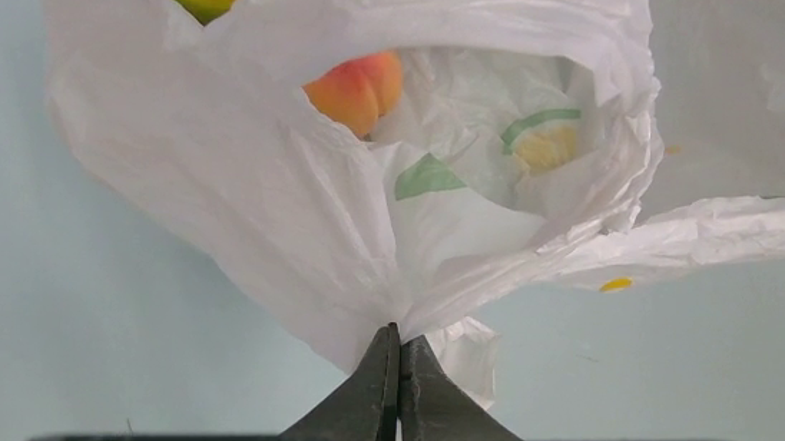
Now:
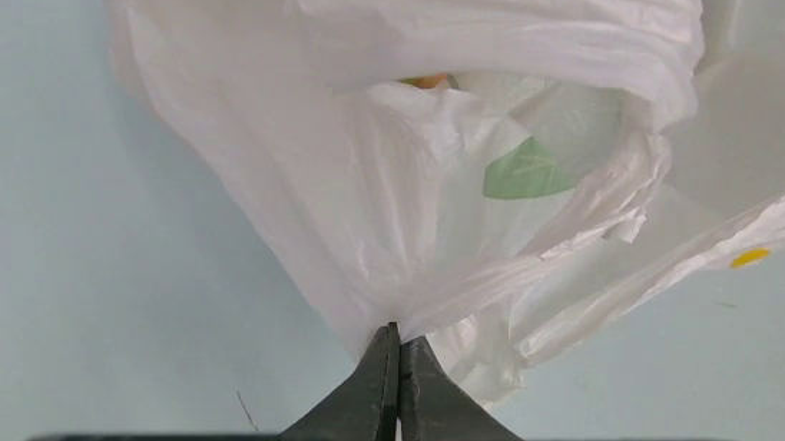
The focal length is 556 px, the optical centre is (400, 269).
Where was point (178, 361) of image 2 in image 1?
[67, 384]
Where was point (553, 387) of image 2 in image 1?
hidden
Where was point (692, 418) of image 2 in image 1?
out of view
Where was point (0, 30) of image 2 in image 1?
out of view
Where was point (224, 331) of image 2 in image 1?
[121, 356]
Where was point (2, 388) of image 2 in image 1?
out of view
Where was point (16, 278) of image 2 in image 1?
out of view
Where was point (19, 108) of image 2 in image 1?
out of view
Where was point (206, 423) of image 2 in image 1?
out of view
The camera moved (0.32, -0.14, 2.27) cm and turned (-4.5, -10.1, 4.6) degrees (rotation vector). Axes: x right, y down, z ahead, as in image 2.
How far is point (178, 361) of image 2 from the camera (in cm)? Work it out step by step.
Same point in image 1: (67, 384)
Lens distortion: small
Corrected for the turn = (67, 384) rotated by (4.5, 10.1, -4.6) degrees = (199, 352)
Parallax in x = 199 - 178 = 21 px
Pixels from centre = 199 - 400 = -201 px
Depth = (focal length * move right - pixels from centre * move ahead) / parallax = (556 * 0.32 - (-201) * 2.27) / 21 = (177.92 - (-456.27)) / 21 = 634.19 / 21 = 30.2 cm
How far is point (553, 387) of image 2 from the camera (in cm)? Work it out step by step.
Same point in image 1: hidden, so can't triangulate
Depth: about 29.4 cm
